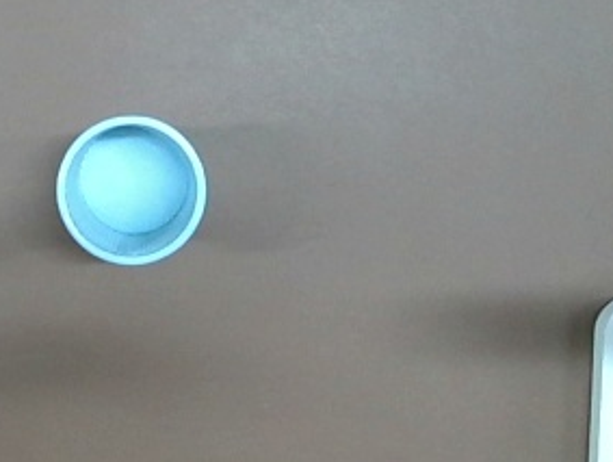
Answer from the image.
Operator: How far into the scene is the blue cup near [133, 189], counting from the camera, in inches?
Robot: The depth is 23.0 inches.
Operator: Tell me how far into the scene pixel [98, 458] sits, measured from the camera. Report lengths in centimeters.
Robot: About 61.1 centimeters.
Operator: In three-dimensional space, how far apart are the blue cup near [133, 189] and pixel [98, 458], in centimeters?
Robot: roughly 20.4 centimeters
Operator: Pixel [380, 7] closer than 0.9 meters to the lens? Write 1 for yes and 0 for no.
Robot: 1
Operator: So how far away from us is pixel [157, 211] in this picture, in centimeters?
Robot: Looks like 58.8 centimeters.
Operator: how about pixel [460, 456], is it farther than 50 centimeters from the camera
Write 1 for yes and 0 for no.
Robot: 1
